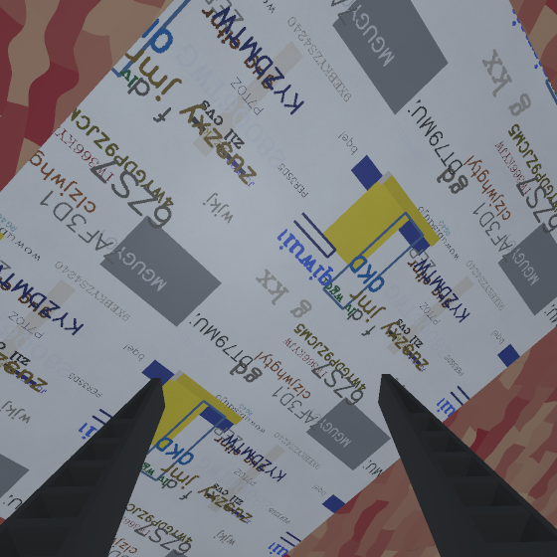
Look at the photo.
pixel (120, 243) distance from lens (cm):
12.2
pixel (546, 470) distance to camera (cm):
19.2
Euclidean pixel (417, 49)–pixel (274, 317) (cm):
11.5
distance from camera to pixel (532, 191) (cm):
14.1
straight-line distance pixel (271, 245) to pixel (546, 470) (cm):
21.4
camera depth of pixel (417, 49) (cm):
11.8
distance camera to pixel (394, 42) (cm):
11.7
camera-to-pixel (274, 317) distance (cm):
14.0
